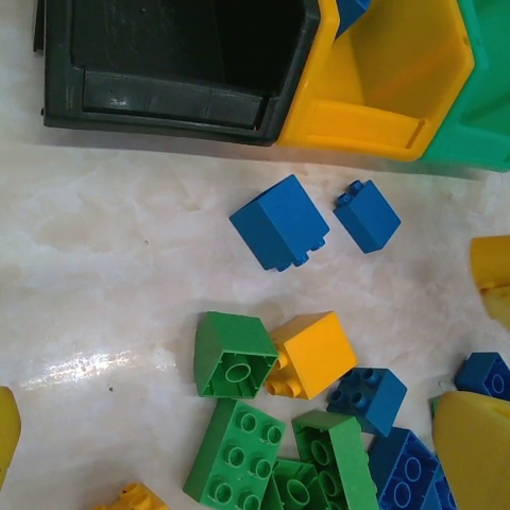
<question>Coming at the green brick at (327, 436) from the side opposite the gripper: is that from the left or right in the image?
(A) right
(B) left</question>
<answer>(A) right</answer>
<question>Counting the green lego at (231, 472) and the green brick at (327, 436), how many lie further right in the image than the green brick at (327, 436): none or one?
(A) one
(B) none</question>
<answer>(B) none</answer>
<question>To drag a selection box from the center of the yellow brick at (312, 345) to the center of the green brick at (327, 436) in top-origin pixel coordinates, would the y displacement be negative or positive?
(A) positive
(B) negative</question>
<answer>(A) positive</answer>
